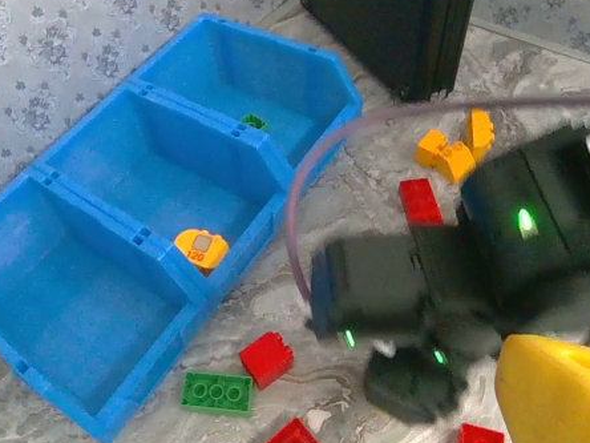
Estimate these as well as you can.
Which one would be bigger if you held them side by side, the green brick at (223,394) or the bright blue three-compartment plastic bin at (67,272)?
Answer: the bright blue three-compartment plastic bin
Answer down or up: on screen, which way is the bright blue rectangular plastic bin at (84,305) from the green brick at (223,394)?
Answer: up
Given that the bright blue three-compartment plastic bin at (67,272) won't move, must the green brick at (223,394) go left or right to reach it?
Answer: left
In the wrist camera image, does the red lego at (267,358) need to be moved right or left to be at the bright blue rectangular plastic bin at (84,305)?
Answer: left
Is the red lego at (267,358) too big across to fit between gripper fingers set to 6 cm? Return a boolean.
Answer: false
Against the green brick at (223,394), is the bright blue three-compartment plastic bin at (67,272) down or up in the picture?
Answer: up
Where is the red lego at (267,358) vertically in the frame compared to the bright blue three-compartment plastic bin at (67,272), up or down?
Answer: down
